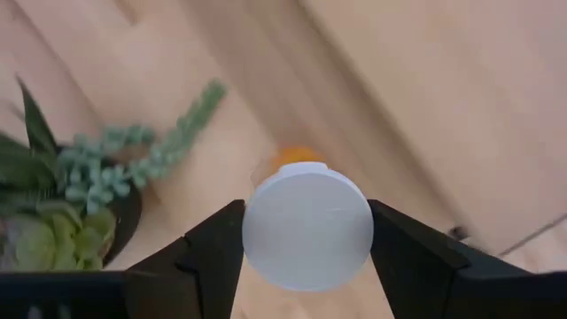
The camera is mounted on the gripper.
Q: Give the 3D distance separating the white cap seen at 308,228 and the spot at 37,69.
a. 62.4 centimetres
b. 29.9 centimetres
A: b.
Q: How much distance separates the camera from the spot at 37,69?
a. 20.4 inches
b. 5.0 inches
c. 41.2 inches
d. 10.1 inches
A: d.
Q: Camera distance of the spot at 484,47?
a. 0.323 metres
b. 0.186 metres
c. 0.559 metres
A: b.
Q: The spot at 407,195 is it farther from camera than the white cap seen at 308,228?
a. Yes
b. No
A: a.
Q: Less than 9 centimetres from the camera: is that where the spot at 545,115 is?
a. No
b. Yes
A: a.
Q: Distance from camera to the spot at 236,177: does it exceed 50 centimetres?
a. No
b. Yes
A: a.
